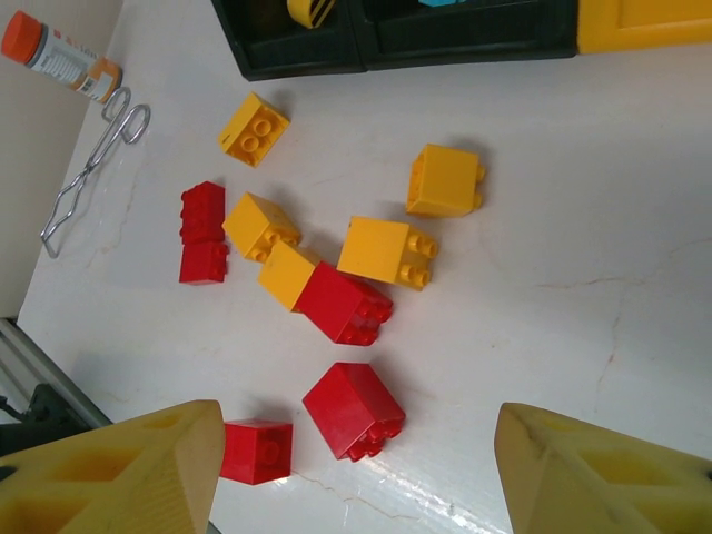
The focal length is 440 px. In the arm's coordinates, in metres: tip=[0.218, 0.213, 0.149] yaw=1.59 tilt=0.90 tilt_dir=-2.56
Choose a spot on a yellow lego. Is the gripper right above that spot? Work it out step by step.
Yellow lego: pixel (386, 250)
Going straight down, the gripper lands at: (523, 403)
Error right in the picture ≈ -0.055 m
Error up in the picture ≈ 0.075 m
Picture right, in the arm's axes = (cos(yaw), sin(yaw)) = (cos(1.59), sin(1.59)) = (-0.019, 1.000)
Picture up, in the arm's axes = (-sin(yaw), cos(yaw)) = (-1.000, -0.019)
Move = error right · picture right + error up · picture up = -0.055 · (-0.019, 1.000) + 0.075 · (-1.000, -0.019) = (-0.074, -0.056) m
Target = tip + move = (0.218, 0.213) + (-0.074, -0.056) = (0.144, 0.157) m
Length of the move = √((-0.074)² + (-0.056)²) = 0.093 m
Lined up (within 0.02 m)? 0.093 ≥ 0.02, so no
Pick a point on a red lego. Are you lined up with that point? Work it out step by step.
Red lego: pixel (354, 412)
Going straight down, the gripper lands at: (523, 403)
Error right in the picture ≈ -0.075 m
Error up in the picture ≈ -0.006 m
Picture right, in the arm's axes = (cos(yaw), sin(yaw)) = (cos(1.59), sin(1.59)) = (-0.019, 1.000)
Picture up, in the arm's axes = (-sin(yaw), cos(yaw)) = (-1.000, -0.019)
Move = error right · picture right + error up · picture up = -0.075 · (-0.019, 1.000) + (-0.006) · (-1.000, -0.019) = (0.007, -0.075) m
Target = tip + move = (0.218, 0.213) + (0.007, -0.075) = (0.225, 0.138) m
Length of the move = √(0.007² + (-0.075)²) = 0.075 m
Lined up (within 0.02 m)? 0.075 ≥ 0.02, so no
